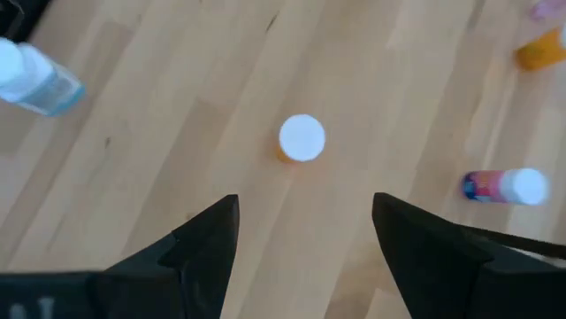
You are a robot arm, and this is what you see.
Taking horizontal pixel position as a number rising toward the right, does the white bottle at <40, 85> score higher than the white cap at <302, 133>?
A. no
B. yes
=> A
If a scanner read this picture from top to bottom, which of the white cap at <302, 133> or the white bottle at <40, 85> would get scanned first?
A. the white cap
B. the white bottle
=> B
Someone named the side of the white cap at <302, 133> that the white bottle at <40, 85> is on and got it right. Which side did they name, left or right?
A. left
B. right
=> A
